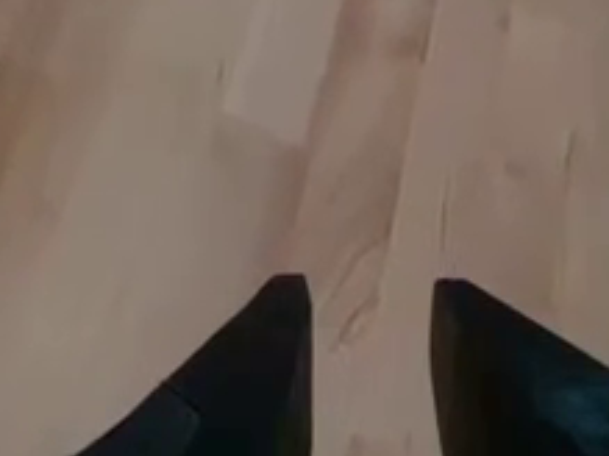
What's the z-distance of pixel (157, 354) from the camera? (in inches) A rough figure will do.
Answer:
14 in
What's the z-distance of pixel (332, 62) from the camera? (in inches) A rough figure will do.
Answer:
17 in
What's the z-distance of pixel (79, 348) from the camera? (in inches) A rough figure will do.
Answer:
13 in
What's the z-distance of pixel (23, 387) from the camera? (in inches) A rough figure will do.
Answer:
13 in
What's the z-distance of pixel (579, 168) from the camera? (in inches) A rough figure will do.
Answer:
19 in
What's the z-distance of pixel (374, 323) from the camera? (in inches) A rough figure will do.
Answer:
16 in
How far from the camera would you say pixel (190, 132) is? (in inches) A rough figure will do.
Answer:
15 in
